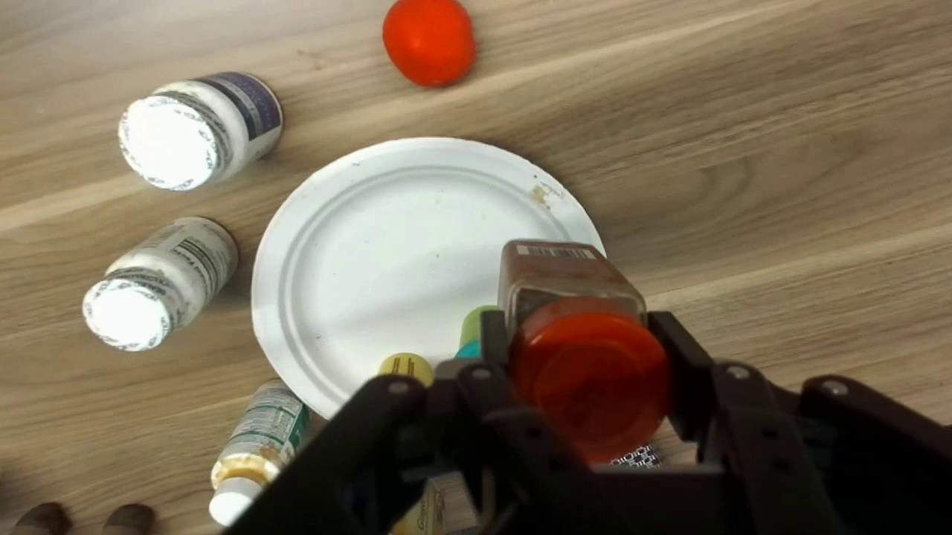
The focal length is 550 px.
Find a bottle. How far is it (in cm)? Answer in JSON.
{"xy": [166, 277], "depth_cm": 26.8}
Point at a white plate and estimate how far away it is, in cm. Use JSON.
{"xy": [391, 229], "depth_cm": 33.0}
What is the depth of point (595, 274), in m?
0.179
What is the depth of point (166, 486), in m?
0.415
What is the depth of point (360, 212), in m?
0.323
